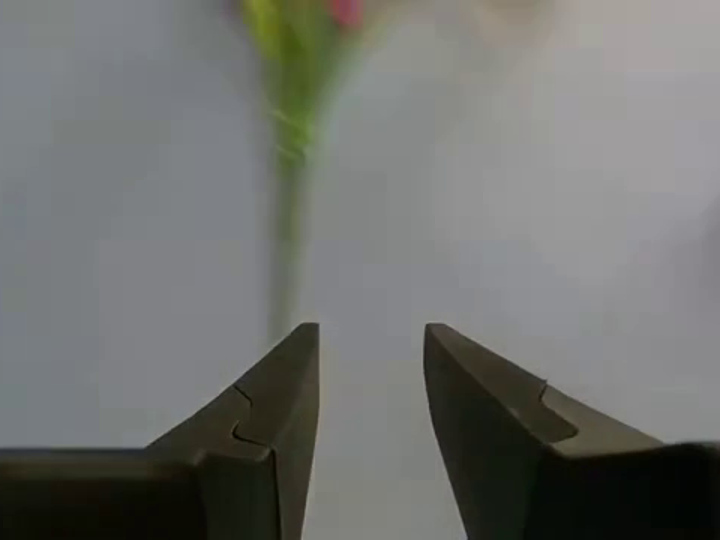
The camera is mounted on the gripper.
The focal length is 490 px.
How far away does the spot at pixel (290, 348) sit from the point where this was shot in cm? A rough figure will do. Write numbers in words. Nine centimetres
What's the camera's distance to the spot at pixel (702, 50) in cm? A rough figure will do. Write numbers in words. Thirty centimetres
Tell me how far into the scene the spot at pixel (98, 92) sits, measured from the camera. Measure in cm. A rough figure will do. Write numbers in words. Thirty-three centimetres
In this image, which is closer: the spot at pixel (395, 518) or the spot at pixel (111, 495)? The spot at pixel (111, 495)
